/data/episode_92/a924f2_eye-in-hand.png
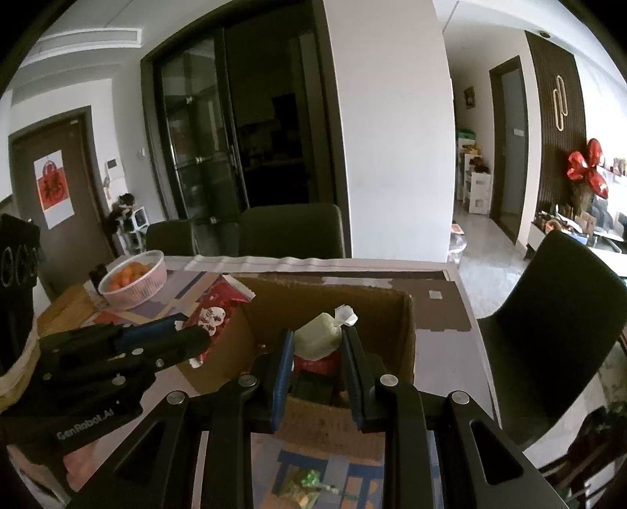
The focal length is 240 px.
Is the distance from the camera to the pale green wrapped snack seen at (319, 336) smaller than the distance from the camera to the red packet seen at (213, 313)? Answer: Yes
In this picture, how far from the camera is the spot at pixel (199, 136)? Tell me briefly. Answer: Approximately 57.5 in.
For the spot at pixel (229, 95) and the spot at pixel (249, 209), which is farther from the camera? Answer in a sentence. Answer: I think the spot at pixel (229, 95).
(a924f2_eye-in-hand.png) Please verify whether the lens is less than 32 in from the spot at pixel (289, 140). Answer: No
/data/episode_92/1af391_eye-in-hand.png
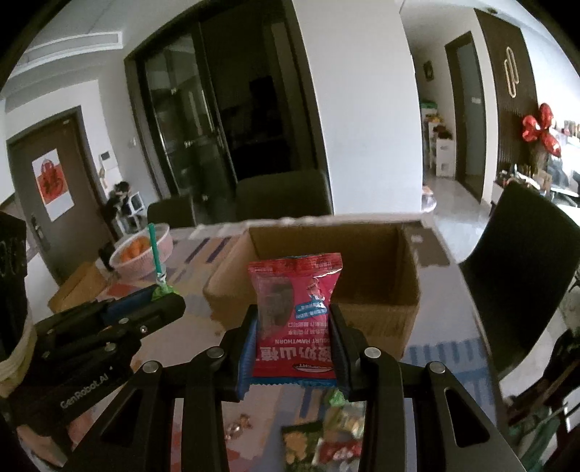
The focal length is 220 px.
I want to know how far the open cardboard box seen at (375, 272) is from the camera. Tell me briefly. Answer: About 12.9 in from the camera.
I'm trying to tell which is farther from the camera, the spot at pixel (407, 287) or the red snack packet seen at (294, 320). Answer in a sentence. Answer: The spot at pixel (407, 287) is further.
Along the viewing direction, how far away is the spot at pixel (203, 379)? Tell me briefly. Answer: About 2.4 in from the camera.
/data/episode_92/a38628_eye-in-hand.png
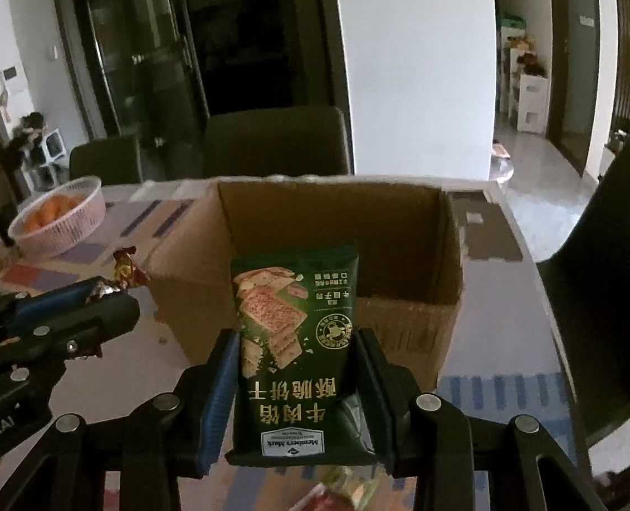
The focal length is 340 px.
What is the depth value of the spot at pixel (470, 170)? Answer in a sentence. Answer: It's roughly 53.3 in from the lens.
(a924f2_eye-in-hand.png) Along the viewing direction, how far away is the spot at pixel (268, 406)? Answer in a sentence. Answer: The spot at pixel (268, 406) sits about 2.7 in away.
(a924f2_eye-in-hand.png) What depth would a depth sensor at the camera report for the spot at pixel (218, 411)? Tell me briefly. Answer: About 2.4 in.
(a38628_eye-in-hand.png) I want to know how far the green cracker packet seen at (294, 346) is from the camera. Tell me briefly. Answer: About 4.6 in.
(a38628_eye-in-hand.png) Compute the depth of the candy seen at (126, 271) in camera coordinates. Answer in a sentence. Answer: The camera is 5.5 in from the candy seen at (126, 271).
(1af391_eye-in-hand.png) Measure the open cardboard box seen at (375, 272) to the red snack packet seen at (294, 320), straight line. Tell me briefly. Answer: Estimated: 10.1 in.
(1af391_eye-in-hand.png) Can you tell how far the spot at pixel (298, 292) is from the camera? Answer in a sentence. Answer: I'd estimate 4.4 in.
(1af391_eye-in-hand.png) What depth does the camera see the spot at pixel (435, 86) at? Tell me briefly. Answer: 94.9 in from the camera.
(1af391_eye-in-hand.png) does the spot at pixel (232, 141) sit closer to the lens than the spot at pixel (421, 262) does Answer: No
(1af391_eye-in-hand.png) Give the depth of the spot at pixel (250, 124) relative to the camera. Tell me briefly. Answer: Looks like 57.4 in.
